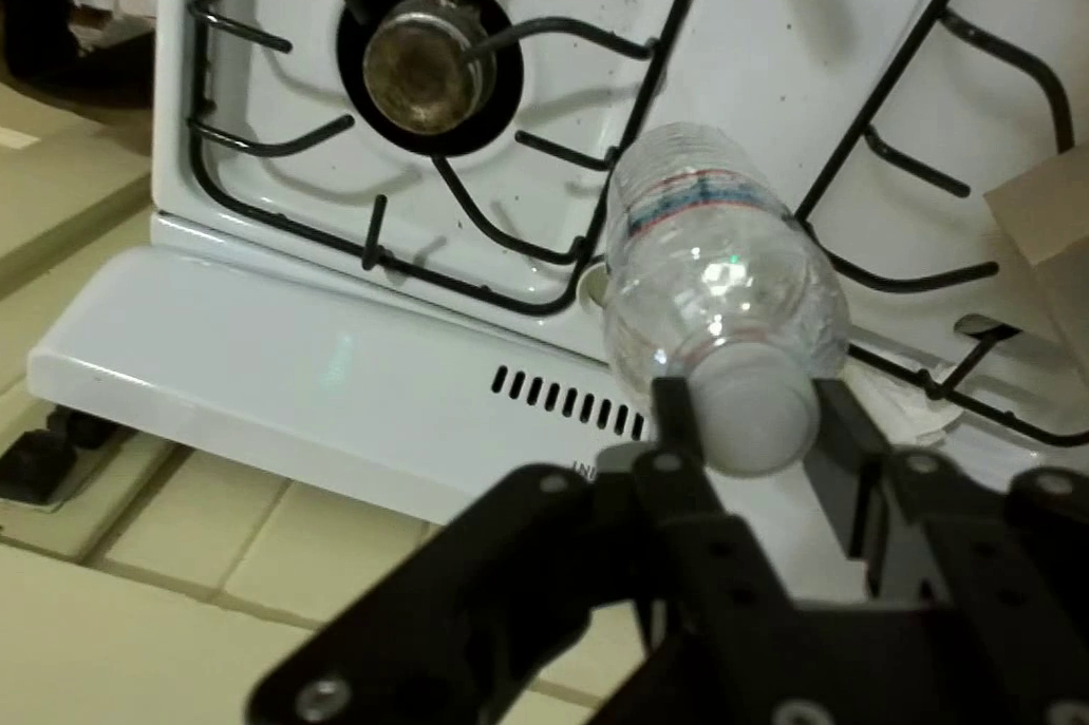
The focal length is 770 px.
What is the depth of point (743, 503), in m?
0.458
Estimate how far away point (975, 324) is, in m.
0.436
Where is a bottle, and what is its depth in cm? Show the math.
Position in the image: (723, 299)
Endpoints: (616, 378), (803, 232)
Size in the image = √((803 − 616)² + (378 − 232)²) = 237 px
True size ≈ 5.8 cm
Distance = focal length × true size ÷ size in the image = 770 × 5.8 ÷ 237 = 18.8 cm
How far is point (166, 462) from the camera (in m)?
0.434
